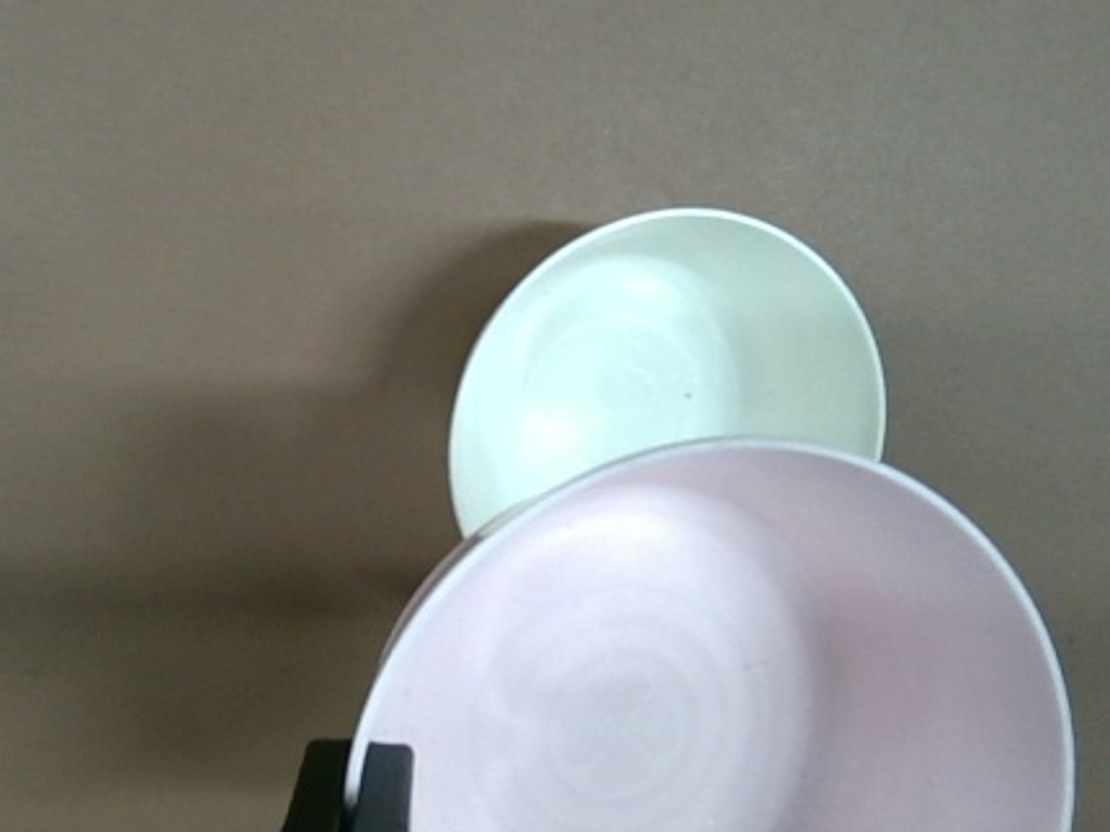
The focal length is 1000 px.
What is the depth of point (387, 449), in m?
0.287
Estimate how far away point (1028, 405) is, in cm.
32.0
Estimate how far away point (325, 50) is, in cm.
26.0
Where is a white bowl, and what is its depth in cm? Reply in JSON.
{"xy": [735, 683], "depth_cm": 17.8}
